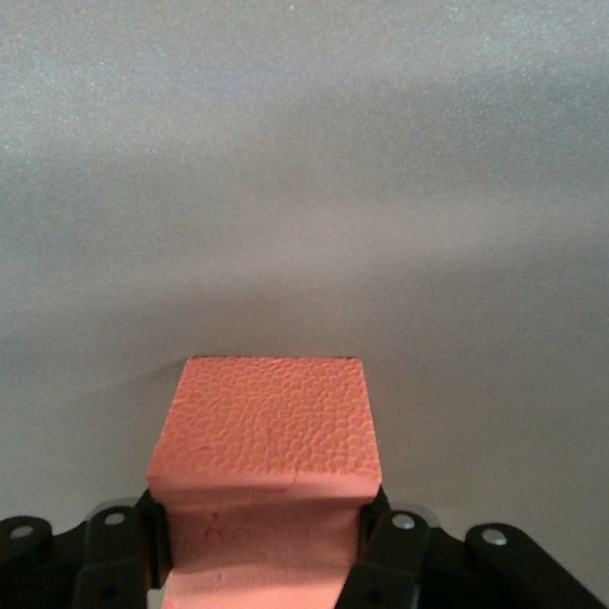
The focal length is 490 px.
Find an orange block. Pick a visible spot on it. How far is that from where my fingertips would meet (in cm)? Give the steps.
Where the fingertips would meet: pixel (271, 495), depth ≈ 16.4 cm
Orange block: pixel (265, 463), depth ≈ 12.4 cm
Ahead = object depth − fingertip depth = 12.4 − 16.4 = -4.0 cm
Right of the fingertips ≈ 0.1 cm
Down from the fingertips ≈ -2.4 cm
Distance = √(ahead² + right² + down²) = √((-4.0)² + 0.1² + (-2.4)²) = 4.7 cm
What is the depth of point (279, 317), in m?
0.16
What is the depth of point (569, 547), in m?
0.20
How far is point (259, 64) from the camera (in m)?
0.13
